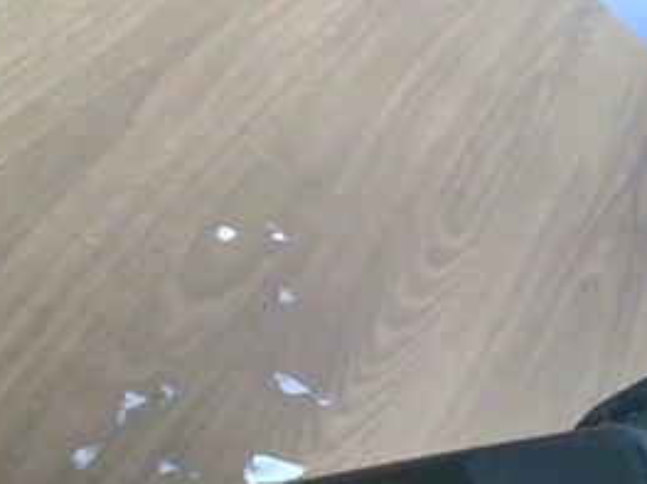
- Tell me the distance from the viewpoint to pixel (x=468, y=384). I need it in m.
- about 0.383 m
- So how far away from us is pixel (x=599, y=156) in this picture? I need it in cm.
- about 52.0 cm
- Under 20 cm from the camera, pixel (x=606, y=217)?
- no
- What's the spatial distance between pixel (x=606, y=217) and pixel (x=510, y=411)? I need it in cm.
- about 15.1 cm
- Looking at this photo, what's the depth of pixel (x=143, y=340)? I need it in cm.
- about 31.8 cm
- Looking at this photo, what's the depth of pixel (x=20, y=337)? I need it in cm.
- about 29.6 cm
